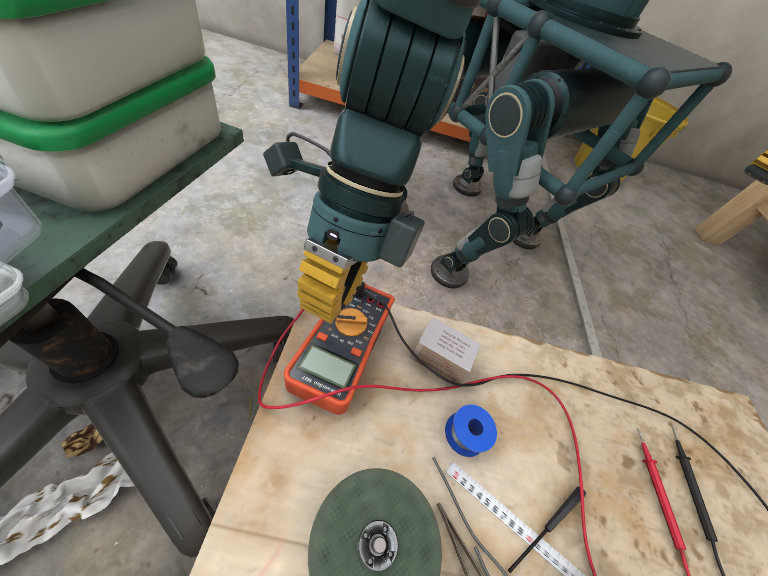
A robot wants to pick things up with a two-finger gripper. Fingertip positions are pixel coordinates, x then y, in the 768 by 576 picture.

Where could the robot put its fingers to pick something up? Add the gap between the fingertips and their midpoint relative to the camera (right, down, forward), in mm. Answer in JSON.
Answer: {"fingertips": [[450, 404], [486, 463]], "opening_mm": 72, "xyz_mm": [97, 169, 376]}

